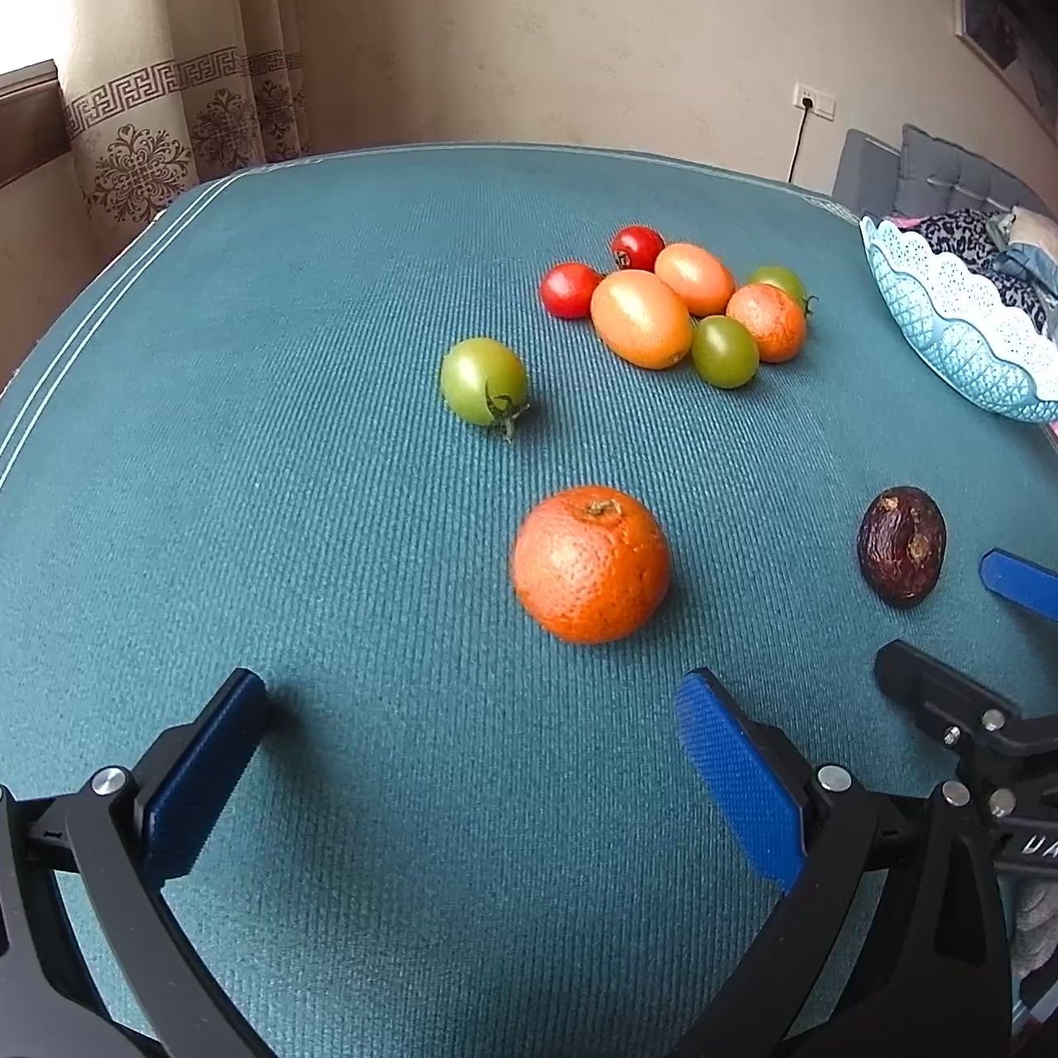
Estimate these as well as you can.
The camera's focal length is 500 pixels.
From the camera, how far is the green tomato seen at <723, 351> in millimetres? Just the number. 164
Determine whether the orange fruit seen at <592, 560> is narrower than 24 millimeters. No
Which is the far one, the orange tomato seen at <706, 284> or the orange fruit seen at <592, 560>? orange tomato
